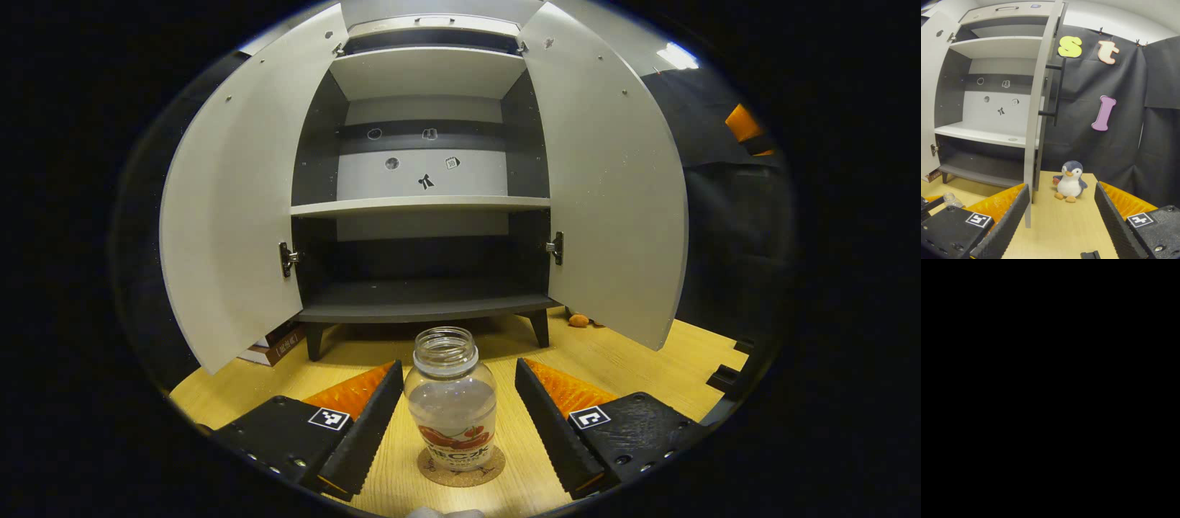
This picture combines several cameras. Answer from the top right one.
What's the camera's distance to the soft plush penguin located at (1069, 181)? 0.642 m.
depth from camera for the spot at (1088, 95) 0.985 m.
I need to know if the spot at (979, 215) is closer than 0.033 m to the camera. No.
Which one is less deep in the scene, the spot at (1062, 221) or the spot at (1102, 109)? The spot at (1062, 221).
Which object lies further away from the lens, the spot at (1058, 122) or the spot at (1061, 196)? The spot at (1058, 122).
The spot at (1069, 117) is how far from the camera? 1.004 m.
